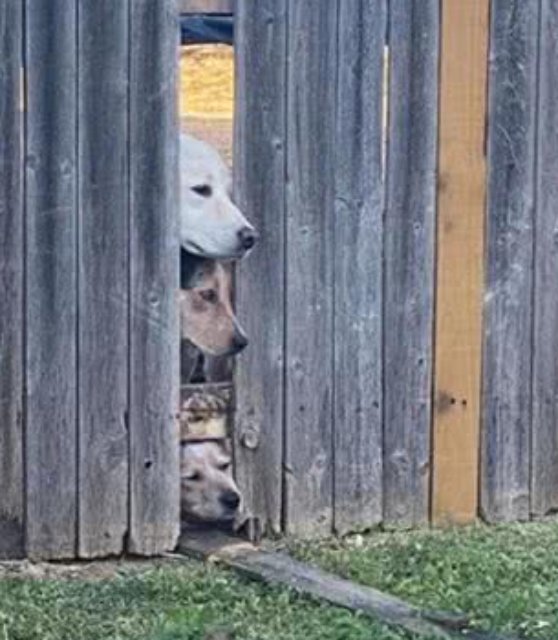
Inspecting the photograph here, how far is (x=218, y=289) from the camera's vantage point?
6.46 m

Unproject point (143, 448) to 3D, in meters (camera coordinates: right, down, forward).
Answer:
(-0.36, 0.34, 6.36)

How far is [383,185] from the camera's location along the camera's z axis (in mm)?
6612

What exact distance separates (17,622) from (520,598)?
121 centimetres

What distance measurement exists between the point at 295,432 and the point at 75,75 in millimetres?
1172

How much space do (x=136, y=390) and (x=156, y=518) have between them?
354 millimetres

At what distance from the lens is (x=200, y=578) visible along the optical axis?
596cm

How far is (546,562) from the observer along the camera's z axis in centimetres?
618

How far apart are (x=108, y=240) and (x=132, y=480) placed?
65 cm

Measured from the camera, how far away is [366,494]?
6.68 meters

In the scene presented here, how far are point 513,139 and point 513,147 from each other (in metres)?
0.02

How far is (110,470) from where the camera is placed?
249 inches

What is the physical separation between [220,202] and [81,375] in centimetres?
61

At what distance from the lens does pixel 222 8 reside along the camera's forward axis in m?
6.38

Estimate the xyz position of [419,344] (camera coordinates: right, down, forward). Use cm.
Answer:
(40, 7, 671)

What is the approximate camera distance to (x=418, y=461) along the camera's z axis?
6.74m

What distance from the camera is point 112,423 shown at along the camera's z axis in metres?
6.30

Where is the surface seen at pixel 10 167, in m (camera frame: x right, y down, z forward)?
(-0.69, -0.39, 6.11)
